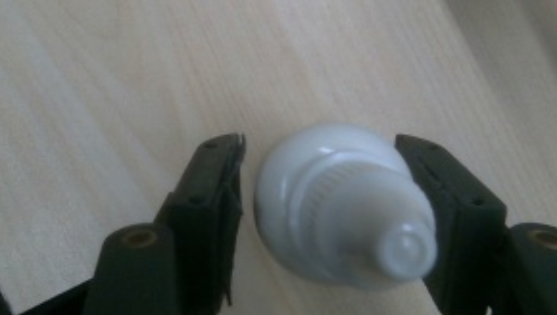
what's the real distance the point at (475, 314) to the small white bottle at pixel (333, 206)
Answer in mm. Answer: 33
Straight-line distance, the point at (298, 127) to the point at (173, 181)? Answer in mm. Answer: 41
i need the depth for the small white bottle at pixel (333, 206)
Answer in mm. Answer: 74
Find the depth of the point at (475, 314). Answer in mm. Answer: 77
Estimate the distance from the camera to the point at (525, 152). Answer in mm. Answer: 130
